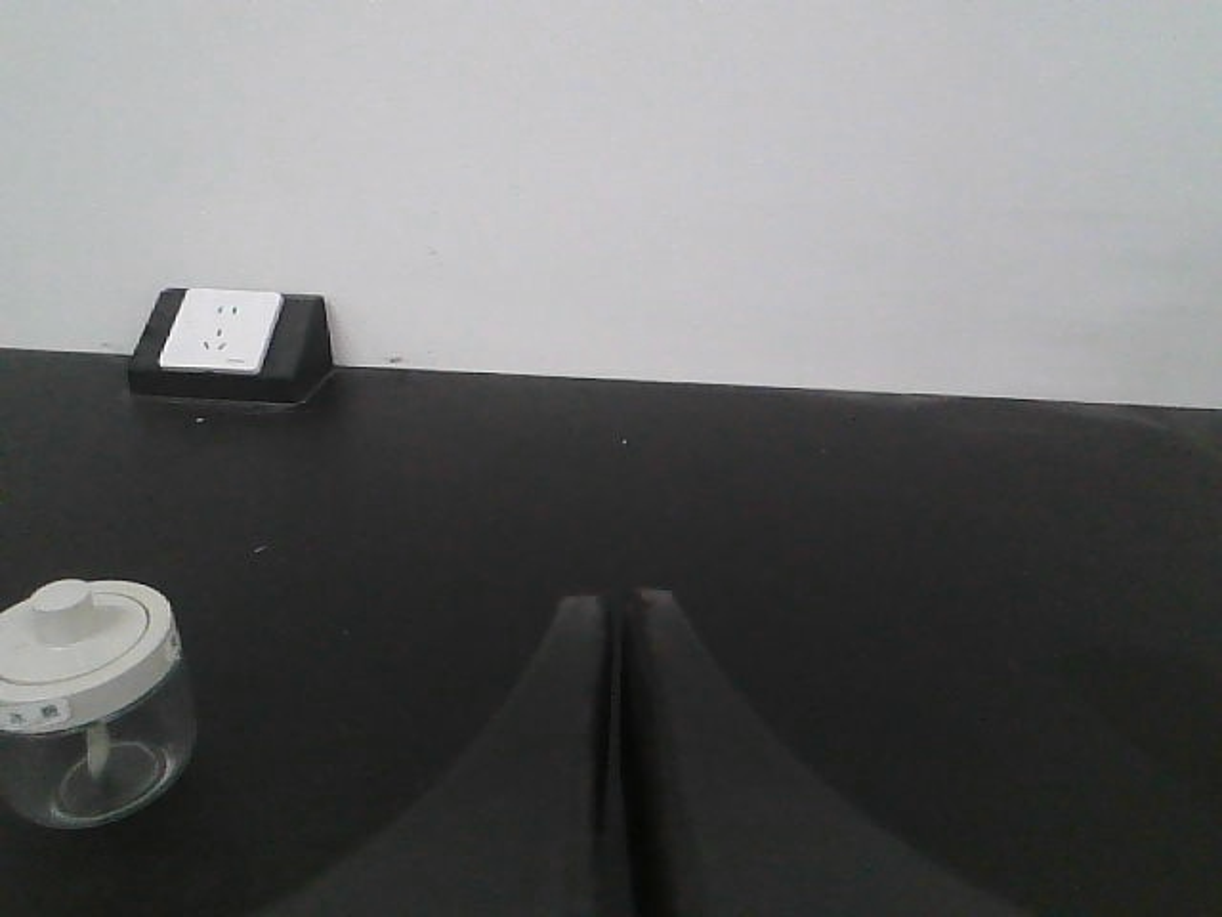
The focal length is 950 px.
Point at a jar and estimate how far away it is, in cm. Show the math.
Pixel: (96, 686)
Opposite edges: (98, 581), (98, 824)
Size in pixels = 824 - 581 = 243 px
Physical size: about 10.3 cm
Depth = focal length * physical size / size in pixels = 950 * 10.3 / 243 = 40.3 cm
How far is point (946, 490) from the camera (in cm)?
69.5
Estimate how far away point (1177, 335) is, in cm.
81.5
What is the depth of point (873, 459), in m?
0.732
